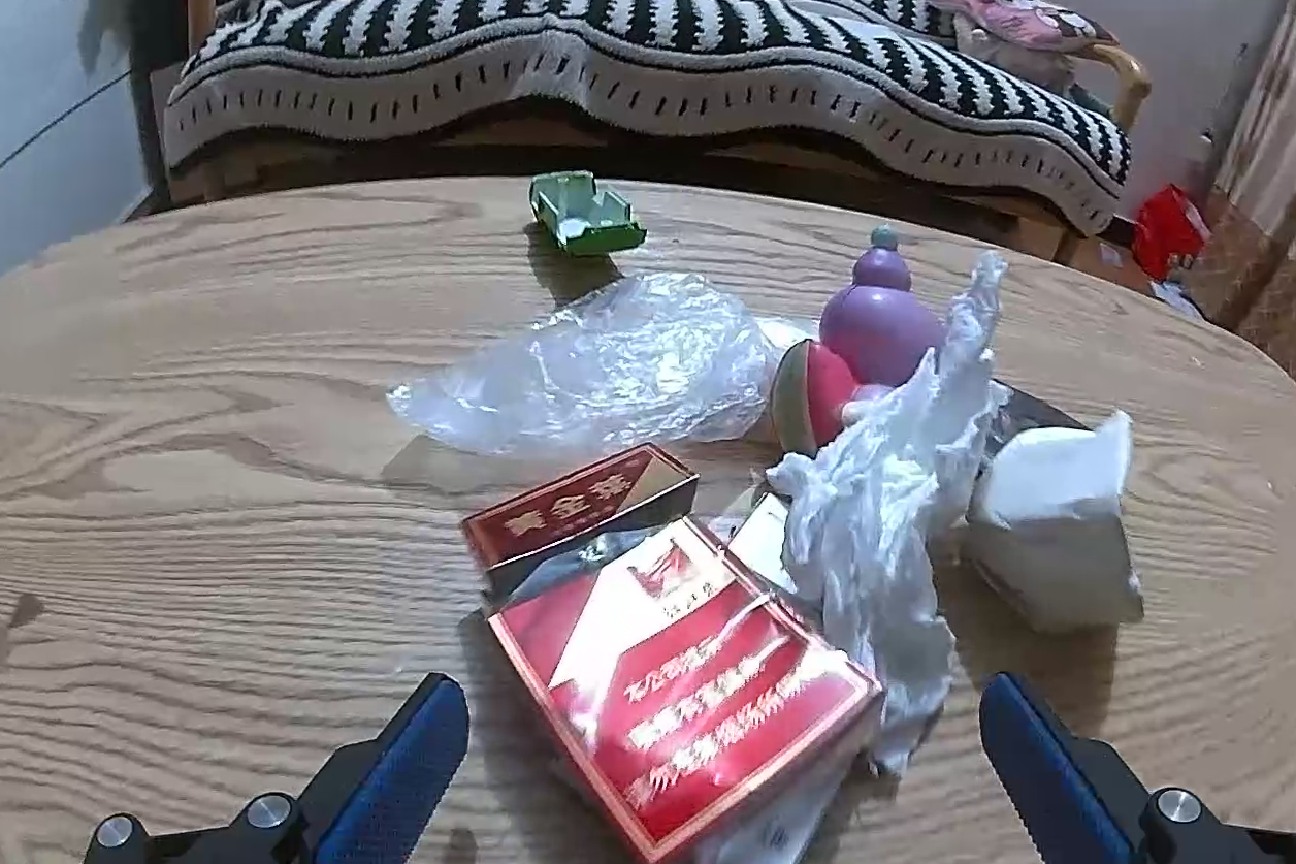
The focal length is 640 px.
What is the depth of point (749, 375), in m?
0.19
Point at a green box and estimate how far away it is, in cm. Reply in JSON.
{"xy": [587, 217], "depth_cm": 24.5}
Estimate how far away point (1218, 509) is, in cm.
25.5
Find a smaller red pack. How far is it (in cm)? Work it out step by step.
Location: (577, 516)
Opposite edges: (476, 562), (685, 465)
Apparent size = sqrt((685 - 476)**2 + (562 - 465)**2) = 230 px
True size ~ 5.5 cm
Distance = focal length * true size / apparent size = 640 * 5.5 / 230 = 15.3 cm
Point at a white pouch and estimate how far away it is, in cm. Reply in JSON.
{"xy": [1062, 542], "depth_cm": 15.0}
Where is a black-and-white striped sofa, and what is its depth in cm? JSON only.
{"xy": [654, 36], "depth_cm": 67.7}
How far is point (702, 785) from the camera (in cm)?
10.4
